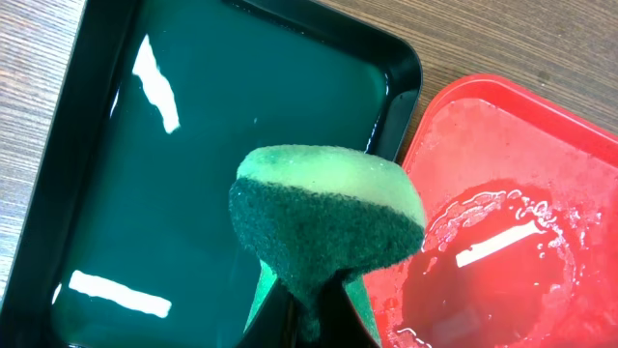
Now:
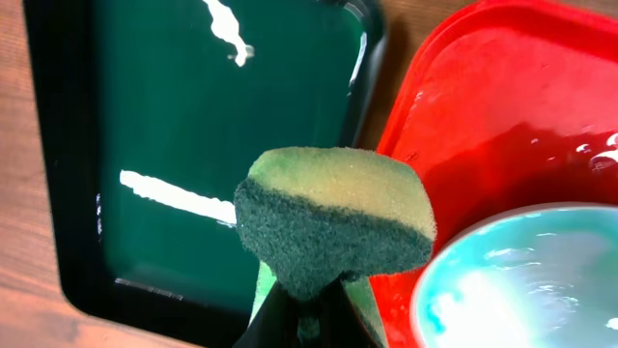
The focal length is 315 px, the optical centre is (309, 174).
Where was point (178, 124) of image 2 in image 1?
[198, 148]
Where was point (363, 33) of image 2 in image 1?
[383, 88]
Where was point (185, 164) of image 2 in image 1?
[196, 192]
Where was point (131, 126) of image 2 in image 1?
[142, 145]
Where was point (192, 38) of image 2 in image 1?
[234, 69]
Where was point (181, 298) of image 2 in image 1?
out of view
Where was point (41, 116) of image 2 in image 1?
[57, 116]
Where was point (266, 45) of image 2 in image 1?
[303, 86]
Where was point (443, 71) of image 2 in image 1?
[440, 125]
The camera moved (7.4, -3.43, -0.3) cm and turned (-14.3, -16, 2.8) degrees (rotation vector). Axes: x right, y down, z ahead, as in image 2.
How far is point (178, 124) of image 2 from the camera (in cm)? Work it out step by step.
In image 1: (198, 148)
Lens distortion: small
Without the rotation = (198, 148) rotated by (14.3, 16, -2.8) degrees = (284, 72)
Disparity in x = 284 − 178 = 106 px
Pixels from centre = 284 − 309 = -25 px
Depth = (focal length × move right − pixels from centre × move ahead) ÷ disparity = (315 × 7.4 − (-25) × (-0.3)) ÷ 106 = (2331 − 7.5) ÷ 106 = 2323.5 ÷ 106 = 21.9 cm
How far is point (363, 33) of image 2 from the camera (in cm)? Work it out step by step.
In image 1: (383, 88)
Lens distortion: small
Without the rotation = (383, 88) rotated by (14.3, 16, -2.8) degrees = (494, -30)
Disparity in x = 494 − 363 = 131 px
Pixels from centre = 494 − 309 = 185 px
Depth = (focal length × move right − pixels from centre × move ahead) ÷ disparity = (315 × 7.4 − 185 × (-0.3)) ÷ 131 = (2331 − (-55.5)) ÷ 131 = 2386.5 ÷ 131 = 18.2 cm
